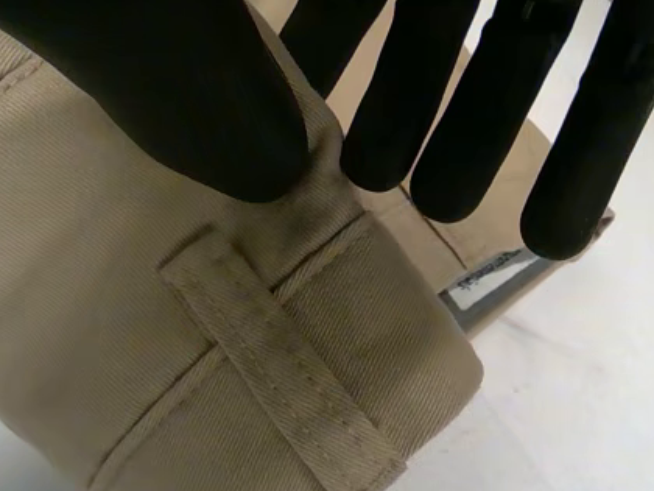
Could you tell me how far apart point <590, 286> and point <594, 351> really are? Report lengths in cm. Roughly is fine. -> My estimate is 4cm.
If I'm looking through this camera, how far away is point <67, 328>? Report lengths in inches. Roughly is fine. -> Approximately 5in.
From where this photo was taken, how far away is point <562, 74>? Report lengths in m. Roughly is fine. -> I'd estimate 0.47m.
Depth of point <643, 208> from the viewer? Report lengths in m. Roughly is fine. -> 0.38m, roughly.
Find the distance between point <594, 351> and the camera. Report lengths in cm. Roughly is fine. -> Looks like 27cm.
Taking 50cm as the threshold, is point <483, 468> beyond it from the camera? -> No.
